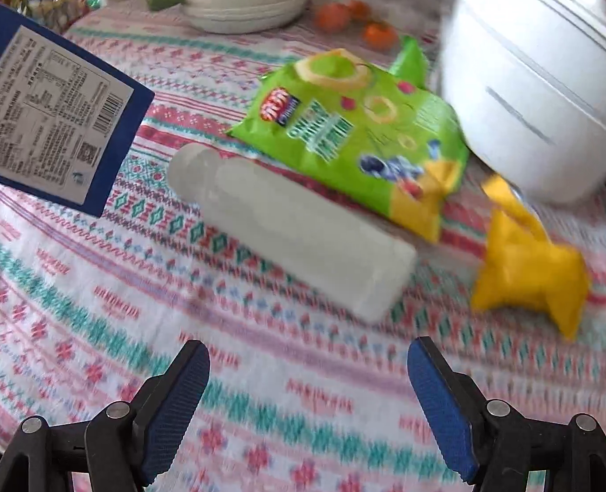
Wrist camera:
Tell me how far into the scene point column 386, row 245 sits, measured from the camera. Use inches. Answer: Depth: 6in.
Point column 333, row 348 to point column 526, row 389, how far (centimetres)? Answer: My estimate is 15cm.
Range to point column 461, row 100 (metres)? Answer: Roughly 0.20m.
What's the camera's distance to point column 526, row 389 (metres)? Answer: The camera is 0.16m from point column 526, row 389.
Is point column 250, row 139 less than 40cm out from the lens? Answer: Yes
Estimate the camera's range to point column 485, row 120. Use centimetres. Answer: Approximately 19cm.
